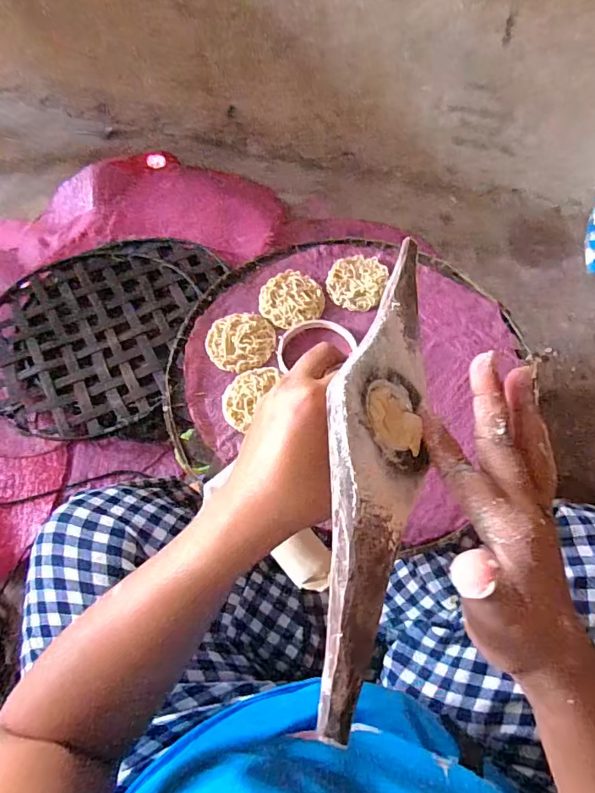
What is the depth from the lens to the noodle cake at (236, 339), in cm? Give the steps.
Opposite edges: (204, 343), (276, 343)
Actual size across the line of sight ≈ 8.1 cm
Size in the image = 276 - 204 = 72 px
Focal length ≈ 480 px
Depth = focal length * actual size / size in the image = 480 * 8.1 / 72 = 54.0 cm
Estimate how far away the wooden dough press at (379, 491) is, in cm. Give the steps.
Opposite edges: (408, 238), (341, 744)
Actual size across the line of sight ≈ 27.8 cm
Size in the image = sqrt((408 - 341)^2 + (744 - 238)^2) = 510 px
Depth = focal length * actual size / size in the image = 480 * 27.8 / 510 = 26.2 cm
